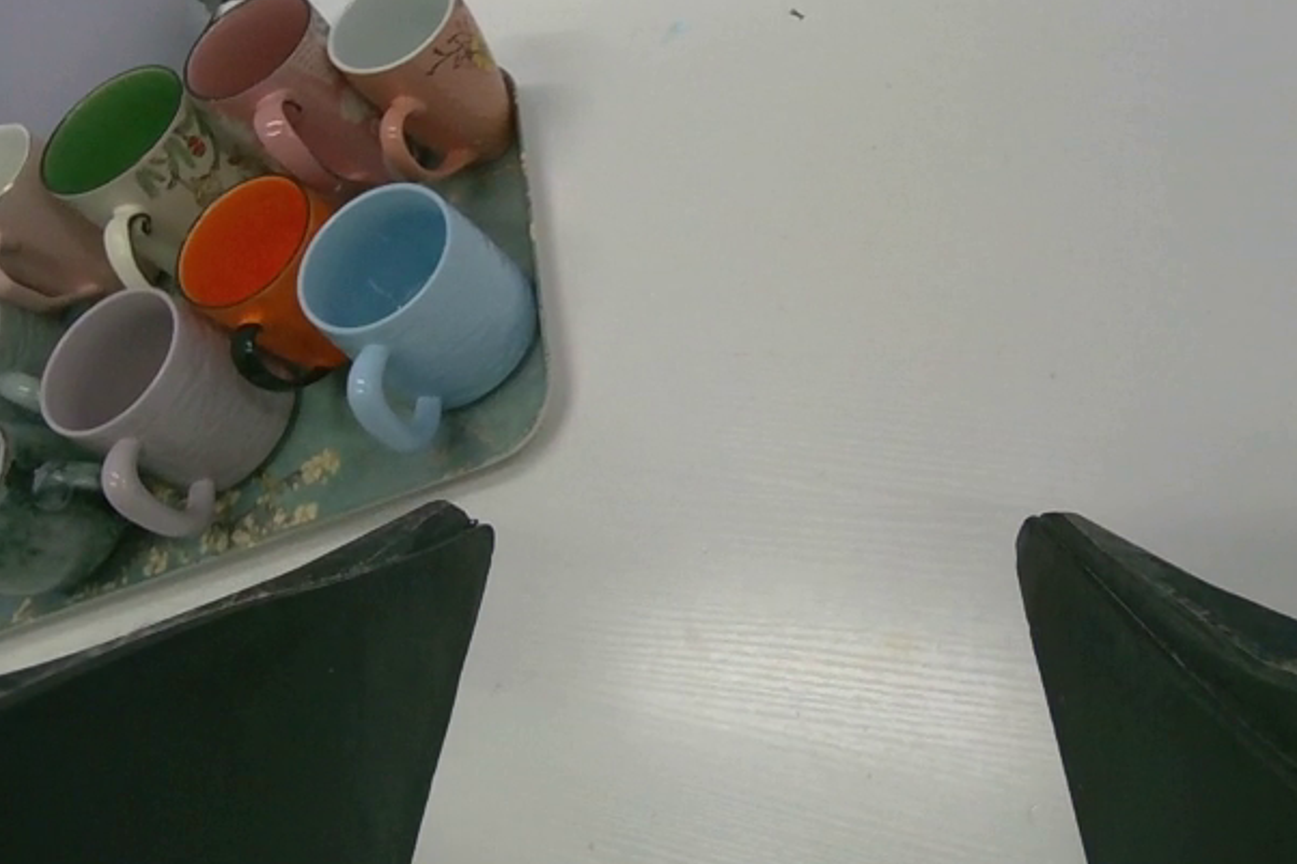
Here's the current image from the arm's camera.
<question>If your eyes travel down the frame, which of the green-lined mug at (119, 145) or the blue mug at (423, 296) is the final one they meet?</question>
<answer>the blue mug</answer>
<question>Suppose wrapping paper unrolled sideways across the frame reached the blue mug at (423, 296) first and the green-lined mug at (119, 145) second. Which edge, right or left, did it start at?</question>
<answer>right</answer>
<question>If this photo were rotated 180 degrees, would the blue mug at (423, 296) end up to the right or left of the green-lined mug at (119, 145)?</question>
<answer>left</answer>
